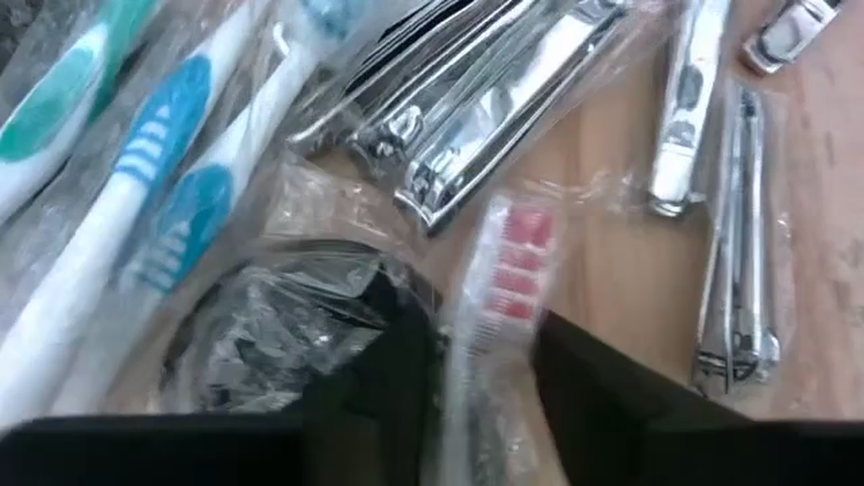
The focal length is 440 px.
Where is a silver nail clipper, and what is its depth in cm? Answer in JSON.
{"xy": [694, 68], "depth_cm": 10.8}
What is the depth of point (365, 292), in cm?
9.8
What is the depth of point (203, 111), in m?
0.090
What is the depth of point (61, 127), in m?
0.084
